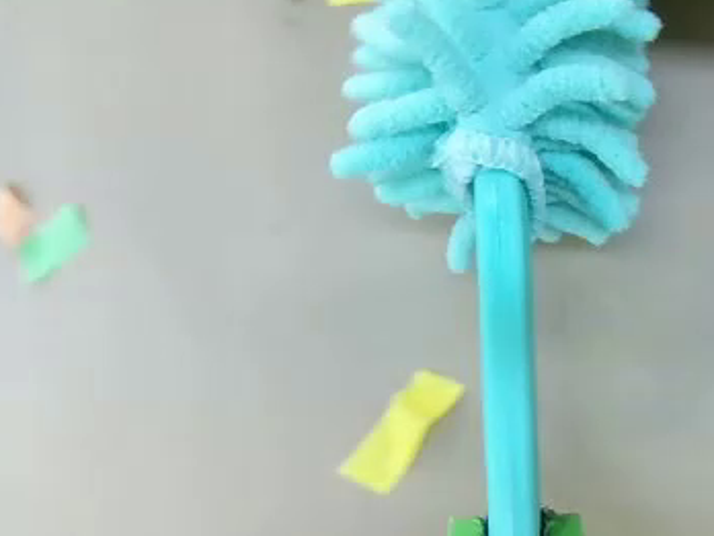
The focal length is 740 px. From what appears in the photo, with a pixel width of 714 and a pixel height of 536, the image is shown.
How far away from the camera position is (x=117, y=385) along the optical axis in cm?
28.9

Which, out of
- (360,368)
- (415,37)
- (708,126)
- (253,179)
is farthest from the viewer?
(253,179)

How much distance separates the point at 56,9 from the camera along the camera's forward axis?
0.333 metres

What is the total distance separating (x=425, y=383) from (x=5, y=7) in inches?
11.63

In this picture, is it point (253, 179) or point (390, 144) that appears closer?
point (390, 144)

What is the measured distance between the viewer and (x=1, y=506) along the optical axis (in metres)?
0.310

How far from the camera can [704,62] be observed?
0.729 feet

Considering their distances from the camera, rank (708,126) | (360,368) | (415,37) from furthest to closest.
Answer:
(360,368) → (708,126) → (415,37)

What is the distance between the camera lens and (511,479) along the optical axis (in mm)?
124

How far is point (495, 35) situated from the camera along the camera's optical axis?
140mm

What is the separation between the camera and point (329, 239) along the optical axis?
0.262m

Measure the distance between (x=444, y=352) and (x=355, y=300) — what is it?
36mm

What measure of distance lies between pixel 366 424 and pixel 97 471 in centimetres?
12.3

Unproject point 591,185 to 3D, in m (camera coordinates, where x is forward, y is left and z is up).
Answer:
(0.151, -0.049, 0.018)

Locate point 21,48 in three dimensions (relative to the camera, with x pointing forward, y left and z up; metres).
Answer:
(0.338, 0.169, 0.111)

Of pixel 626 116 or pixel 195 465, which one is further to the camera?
pixel 195 465

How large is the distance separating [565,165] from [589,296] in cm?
8.9

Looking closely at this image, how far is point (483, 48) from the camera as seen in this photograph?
13.9 centimetres

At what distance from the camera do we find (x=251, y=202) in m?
0.275

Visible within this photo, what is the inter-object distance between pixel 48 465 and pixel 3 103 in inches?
6.86

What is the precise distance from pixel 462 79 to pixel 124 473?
0.219m

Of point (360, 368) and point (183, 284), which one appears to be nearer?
point (360, 368)

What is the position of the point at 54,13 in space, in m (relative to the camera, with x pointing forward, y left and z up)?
(0.333, 0.150, 0.126)
